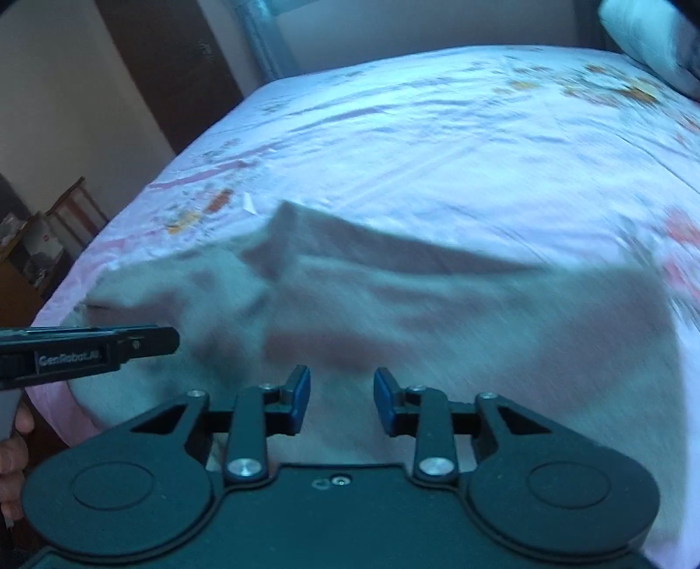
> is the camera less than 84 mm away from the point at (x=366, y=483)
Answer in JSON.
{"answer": true}
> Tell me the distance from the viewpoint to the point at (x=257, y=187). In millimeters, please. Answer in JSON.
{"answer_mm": 462}
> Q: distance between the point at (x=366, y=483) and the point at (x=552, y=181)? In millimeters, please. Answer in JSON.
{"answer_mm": 332}
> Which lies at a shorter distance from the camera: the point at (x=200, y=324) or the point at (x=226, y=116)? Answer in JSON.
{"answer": "point at (x=200, y=324)"}
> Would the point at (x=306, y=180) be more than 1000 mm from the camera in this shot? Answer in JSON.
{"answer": false}
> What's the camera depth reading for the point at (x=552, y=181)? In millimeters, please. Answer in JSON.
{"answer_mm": 264}
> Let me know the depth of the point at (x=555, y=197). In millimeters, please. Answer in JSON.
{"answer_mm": 249}
